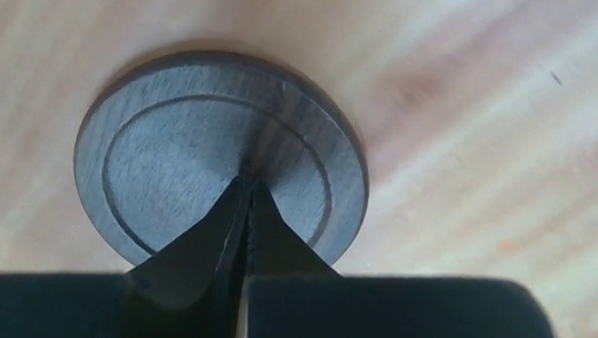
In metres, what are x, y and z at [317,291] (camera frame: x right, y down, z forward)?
(0.001, 0.008, 0.034)

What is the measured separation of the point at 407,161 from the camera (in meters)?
0.152

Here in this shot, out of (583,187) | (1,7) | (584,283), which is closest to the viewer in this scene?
(1,7)

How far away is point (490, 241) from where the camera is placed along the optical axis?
6.63 inches

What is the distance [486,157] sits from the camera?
0.494 feet

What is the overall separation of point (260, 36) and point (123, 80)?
41 mm

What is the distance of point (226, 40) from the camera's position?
0.435ft

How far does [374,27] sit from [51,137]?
0.103 meters

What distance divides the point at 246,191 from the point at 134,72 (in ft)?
0.153

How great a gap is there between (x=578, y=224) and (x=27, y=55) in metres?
0.174

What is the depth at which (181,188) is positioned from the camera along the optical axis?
0.493ft

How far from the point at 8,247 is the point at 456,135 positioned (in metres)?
0.159

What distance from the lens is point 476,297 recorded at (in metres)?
0.034

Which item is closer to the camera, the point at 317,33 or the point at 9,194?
the point at 317,33

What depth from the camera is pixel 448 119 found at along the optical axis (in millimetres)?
144

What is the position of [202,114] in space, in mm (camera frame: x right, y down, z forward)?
(-27, -15, 138)

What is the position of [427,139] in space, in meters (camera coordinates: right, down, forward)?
(0.037, -0.009, 0.148)

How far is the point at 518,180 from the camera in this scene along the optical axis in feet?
0.507

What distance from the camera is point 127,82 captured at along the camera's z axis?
0.137 metres

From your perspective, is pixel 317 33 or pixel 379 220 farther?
pixel 379 220

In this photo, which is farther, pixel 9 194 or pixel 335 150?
pixel 9 194

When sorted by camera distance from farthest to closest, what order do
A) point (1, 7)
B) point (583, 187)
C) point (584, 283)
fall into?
point (584, 283) → point (583, 187) → point (1, 7)

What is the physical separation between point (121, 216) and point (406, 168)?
89mm
